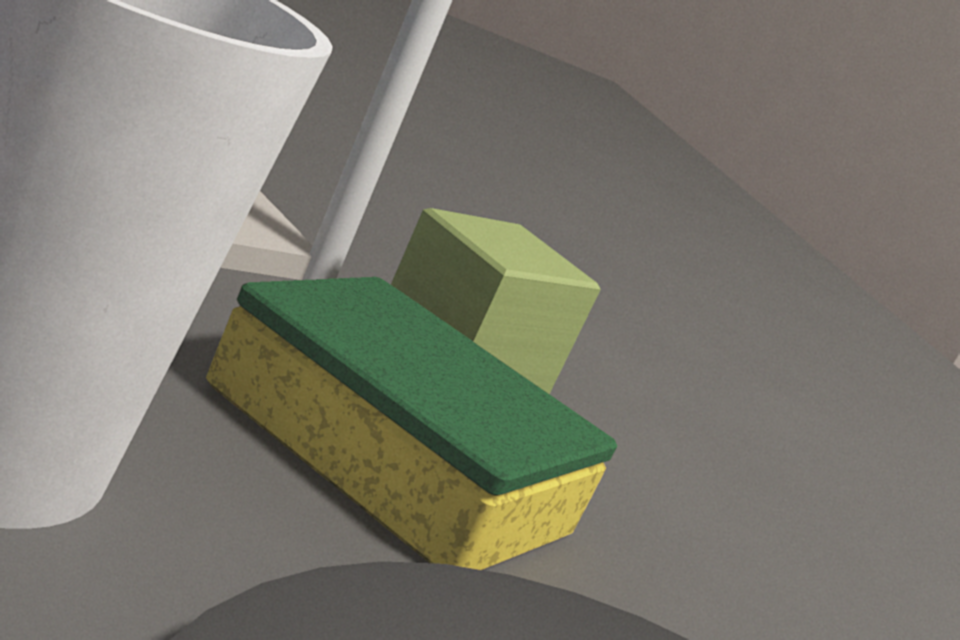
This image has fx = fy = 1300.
the sponge seen at 409,418 or the cube seen at 498,289 farther away: The cube.
distance from the surface at 57,276 to the surface at 87,25: 0.045 m.
the surface at 91,389 range from camera: 0.240 m.
distance from camera to the surface at 57,276: 0.224 m.
the surface at 736,239 z distance from camera: 0.822 m.
depth to the surface at 938,219: 2.819 m.
the surface at 89,278 depth from viewpoint: 0.225 m.
spatial distance the surface at 91,389 to the cube seen at 498,289: 0.167 m.
